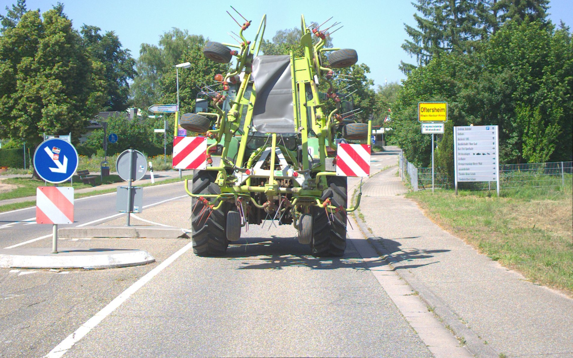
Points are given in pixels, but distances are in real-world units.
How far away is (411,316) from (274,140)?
568 centimetres

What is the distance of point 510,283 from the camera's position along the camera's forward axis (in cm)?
1185

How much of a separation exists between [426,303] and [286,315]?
1718mm

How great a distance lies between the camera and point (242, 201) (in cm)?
1296

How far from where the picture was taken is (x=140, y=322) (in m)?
9.60

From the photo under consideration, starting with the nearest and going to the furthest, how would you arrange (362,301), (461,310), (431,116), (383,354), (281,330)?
(383,354) < (281,330) < (461,310) < (362,301) < (431,116)

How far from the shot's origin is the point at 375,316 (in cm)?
997

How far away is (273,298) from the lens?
11.2 m

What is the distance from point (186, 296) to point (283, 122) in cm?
257

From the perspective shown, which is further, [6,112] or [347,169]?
[6,112]

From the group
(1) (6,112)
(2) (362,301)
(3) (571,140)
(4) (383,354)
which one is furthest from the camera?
(1) (6,112)

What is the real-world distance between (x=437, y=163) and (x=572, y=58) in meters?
6.55

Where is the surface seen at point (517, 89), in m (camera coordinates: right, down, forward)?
(8.77, -3.20, 38.54)

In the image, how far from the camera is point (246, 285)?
1226 centimetres

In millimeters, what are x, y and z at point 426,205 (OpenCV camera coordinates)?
(4042, 848, 29047)

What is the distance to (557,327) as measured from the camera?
8.91m

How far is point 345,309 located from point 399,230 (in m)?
10.4

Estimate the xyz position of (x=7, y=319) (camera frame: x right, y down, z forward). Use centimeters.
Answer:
(-260, 135, 961)

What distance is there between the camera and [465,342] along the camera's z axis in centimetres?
858

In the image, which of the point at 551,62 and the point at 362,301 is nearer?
the point at 362,301

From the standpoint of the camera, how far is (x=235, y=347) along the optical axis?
27.2 feet

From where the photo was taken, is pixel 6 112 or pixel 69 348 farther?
pixel 6 112

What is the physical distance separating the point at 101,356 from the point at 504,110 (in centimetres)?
3270
